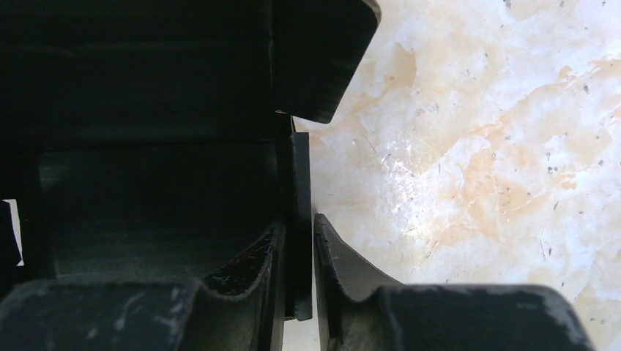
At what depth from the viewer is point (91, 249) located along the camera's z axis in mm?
144

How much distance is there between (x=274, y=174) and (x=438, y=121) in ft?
0.27

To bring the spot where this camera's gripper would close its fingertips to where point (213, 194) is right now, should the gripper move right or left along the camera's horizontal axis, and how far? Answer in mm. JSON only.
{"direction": "left", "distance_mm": 41}

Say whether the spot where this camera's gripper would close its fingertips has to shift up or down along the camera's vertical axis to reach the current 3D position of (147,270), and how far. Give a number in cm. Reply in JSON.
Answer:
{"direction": "down", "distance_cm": 2.3}

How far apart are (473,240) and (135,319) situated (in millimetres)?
160

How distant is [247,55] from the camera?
14.2 centimetres

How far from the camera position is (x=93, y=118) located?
0.14 meters

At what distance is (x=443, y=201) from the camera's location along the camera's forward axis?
15.4 cm

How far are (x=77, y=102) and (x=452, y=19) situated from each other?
0.573ft

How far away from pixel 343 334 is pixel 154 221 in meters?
0.12

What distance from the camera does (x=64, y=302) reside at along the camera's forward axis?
1.25 inches

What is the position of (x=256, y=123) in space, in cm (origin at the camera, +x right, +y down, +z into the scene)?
(-2.5, -2.5, 14.5)

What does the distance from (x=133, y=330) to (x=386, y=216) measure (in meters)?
0.14

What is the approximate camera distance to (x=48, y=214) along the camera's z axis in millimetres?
141

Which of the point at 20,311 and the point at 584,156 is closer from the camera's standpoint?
the point at 20,311

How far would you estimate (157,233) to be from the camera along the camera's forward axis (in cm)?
14.6

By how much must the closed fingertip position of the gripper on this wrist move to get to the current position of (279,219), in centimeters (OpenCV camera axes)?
(-1.0, -0.2, -1.1)

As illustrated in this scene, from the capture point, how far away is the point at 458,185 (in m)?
0.15

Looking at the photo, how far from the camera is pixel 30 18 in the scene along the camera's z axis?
0.13 m

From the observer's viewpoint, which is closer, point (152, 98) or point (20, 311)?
point (20, 311)

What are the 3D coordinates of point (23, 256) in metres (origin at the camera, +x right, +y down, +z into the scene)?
(-0.130, 0.036, 0.141)

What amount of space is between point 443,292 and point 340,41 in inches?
3.35

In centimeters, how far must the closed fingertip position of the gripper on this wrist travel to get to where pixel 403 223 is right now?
5.0

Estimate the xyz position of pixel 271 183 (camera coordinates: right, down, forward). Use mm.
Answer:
(-18, 3, 147)
